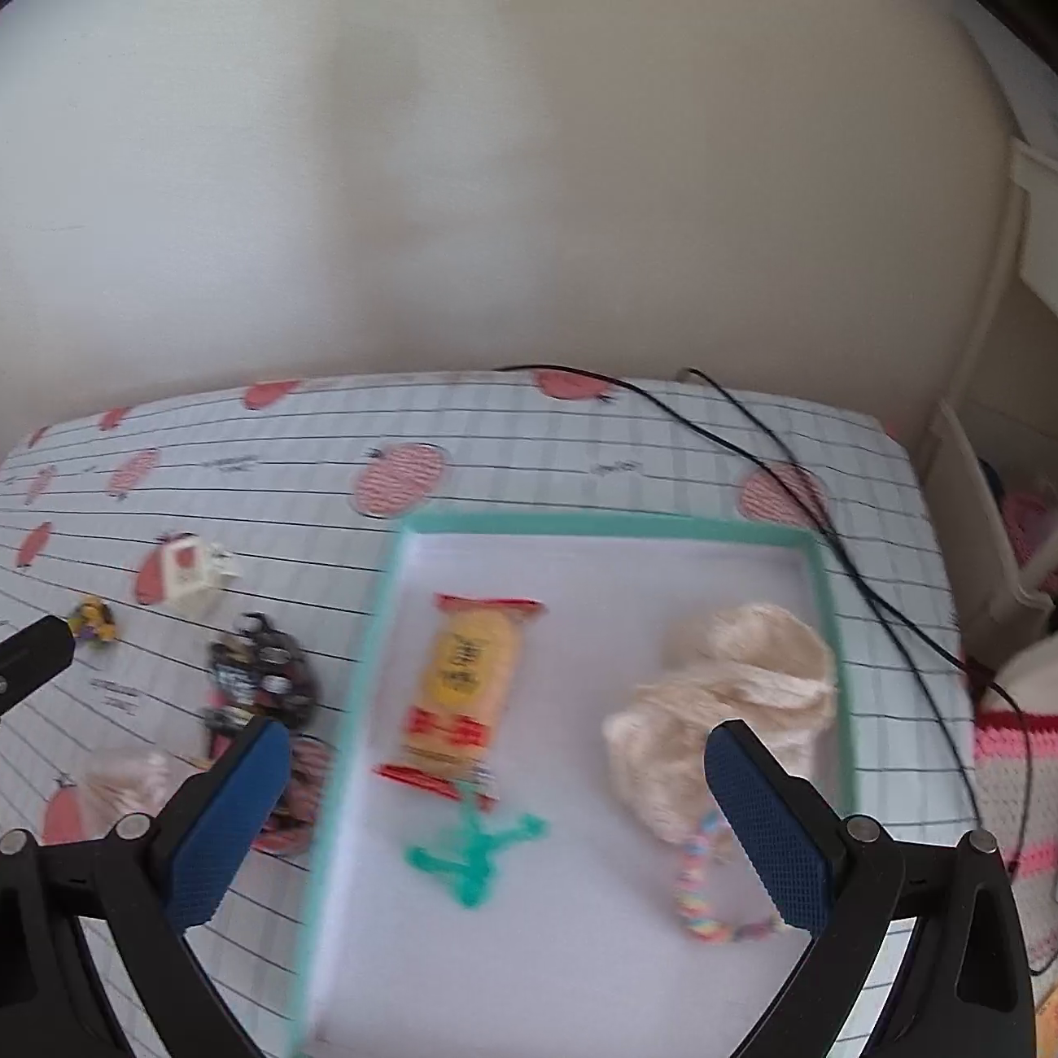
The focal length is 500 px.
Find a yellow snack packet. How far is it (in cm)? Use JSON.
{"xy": [465, 684], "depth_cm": 21.6}
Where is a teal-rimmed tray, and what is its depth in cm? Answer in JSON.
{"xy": [615, 526], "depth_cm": 26.0}
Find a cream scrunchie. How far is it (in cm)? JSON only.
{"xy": [729, 692], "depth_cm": 18.2}
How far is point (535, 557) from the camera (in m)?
0.277
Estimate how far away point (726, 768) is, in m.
0.087
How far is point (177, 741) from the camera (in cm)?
25.0
